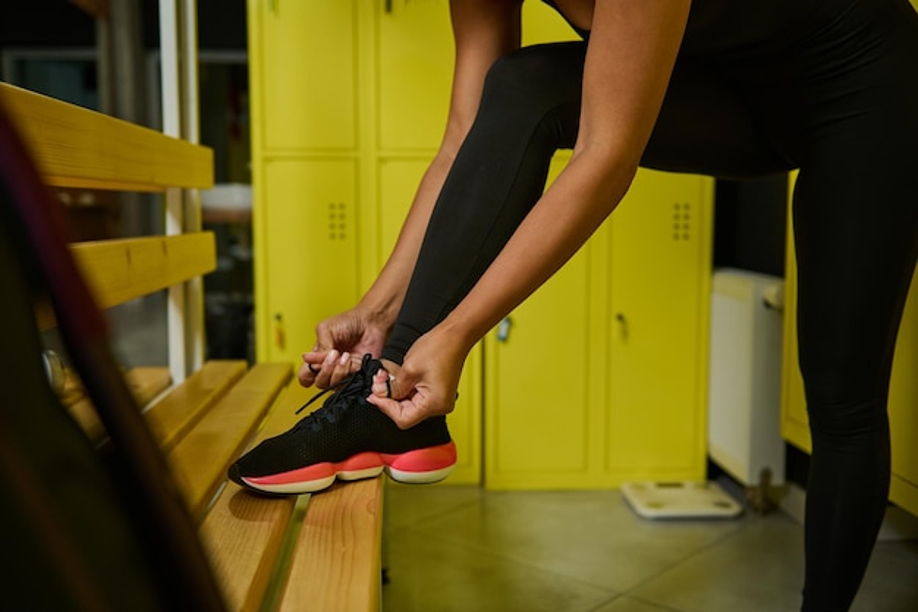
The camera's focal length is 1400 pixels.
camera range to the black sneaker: 1.77 m
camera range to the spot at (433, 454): 1.80 m
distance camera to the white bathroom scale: 3.18 m
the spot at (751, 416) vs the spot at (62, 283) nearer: the spot at (62, 283)
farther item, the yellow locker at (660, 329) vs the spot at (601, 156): the yellow locker at (660, 329)
